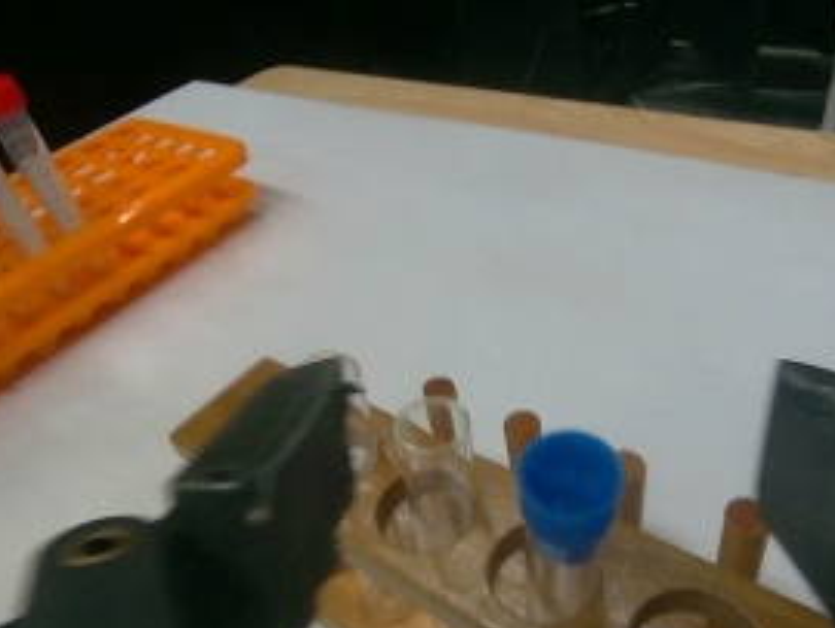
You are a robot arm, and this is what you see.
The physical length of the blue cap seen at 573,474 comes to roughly 2.1 cm.
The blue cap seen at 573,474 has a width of 1.5 cm.
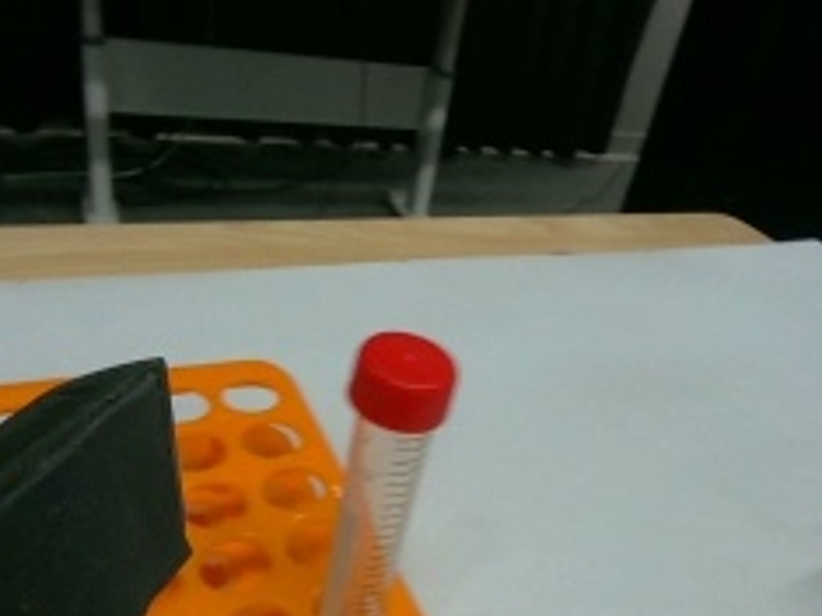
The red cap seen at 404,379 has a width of 1.9 cm.
